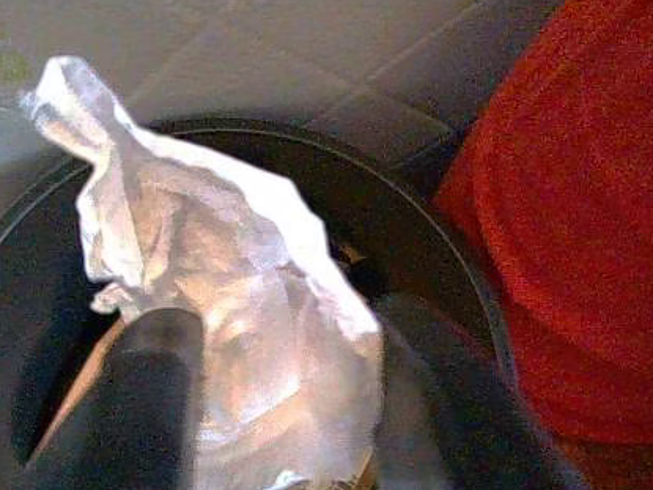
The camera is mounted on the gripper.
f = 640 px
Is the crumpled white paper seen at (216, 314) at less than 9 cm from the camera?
No
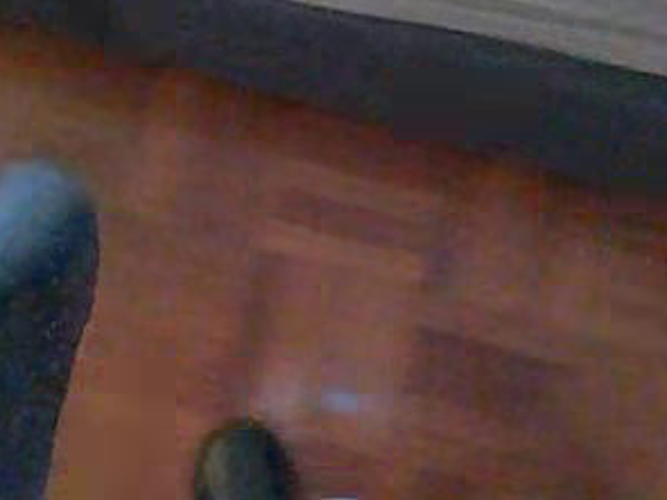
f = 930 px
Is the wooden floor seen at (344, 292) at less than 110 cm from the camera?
Yes
